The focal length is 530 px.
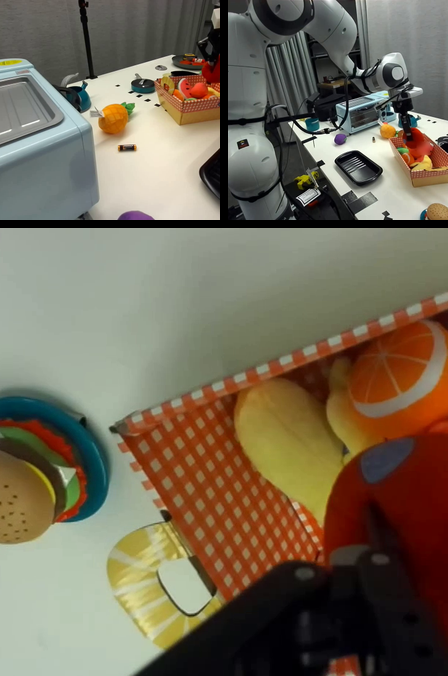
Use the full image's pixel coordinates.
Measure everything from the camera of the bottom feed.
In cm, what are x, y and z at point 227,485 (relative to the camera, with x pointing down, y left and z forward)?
(1.8, -0.3, 30.1)

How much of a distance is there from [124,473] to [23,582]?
0.157 m

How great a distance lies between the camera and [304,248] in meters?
0.286

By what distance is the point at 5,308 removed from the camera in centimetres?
35.4

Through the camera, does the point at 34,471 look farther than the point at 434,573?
Yes

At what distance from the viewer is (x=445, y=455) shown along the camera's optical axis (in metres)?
0.156

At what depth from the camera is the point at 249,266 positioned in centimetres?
30.0

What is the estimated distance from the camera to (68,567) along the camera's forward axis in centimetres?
44.9

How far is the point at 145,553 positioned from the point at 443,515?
16.3cm

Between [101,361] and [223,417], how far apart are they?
0.096m

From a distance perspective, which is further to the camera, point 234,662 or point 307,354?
point 307,354

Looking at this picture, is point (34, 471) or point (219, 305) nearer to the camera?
point (219, 305)

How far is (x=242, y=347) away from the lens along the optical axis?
32.3cm

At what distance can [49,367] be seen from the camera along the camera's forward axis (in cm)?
36.5

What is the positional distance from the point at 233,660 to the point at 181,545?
0.177 m

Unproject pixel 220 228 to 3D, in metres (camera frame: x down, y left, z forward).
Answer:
(-0.120, 0.001, 0.295)

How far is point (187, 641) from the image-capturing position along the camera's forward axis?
0.100 m
